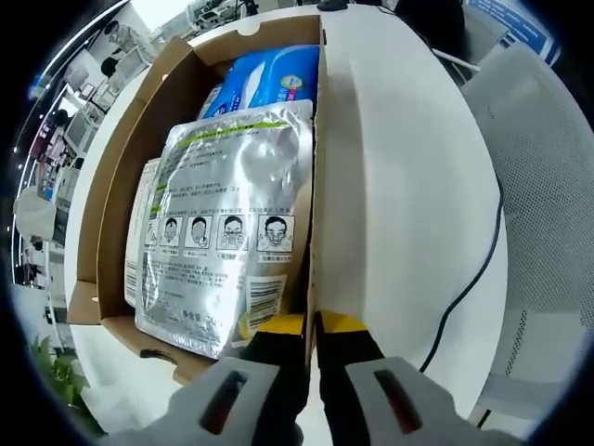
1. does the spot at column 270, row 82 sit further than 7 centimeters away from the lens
Yes
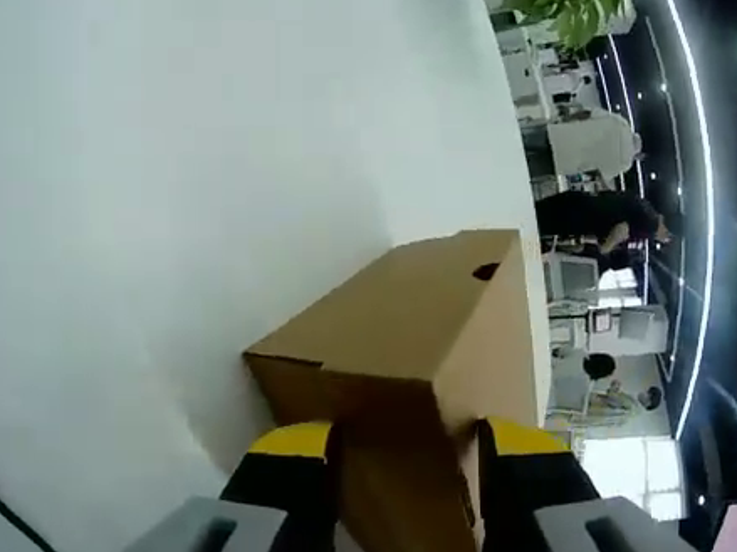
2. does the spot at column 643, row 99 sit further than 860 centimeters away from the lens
No
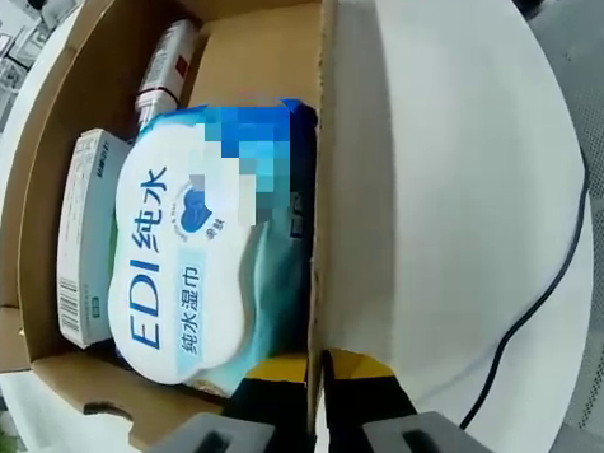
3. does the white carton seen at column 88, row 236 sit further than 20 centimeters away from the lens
No
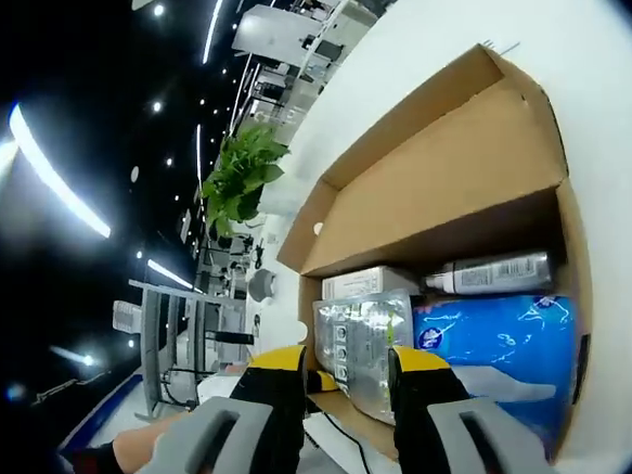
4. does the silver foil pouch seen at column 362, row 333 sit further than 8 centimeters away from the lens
Yes
